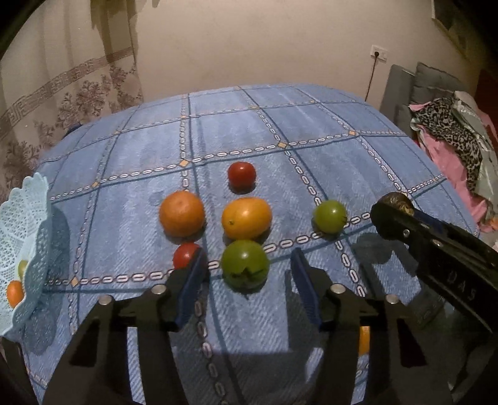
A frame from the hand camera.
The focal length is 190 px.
Question: Tell me how wide the green tomato is. [mm] Just the number.
Answer: 33

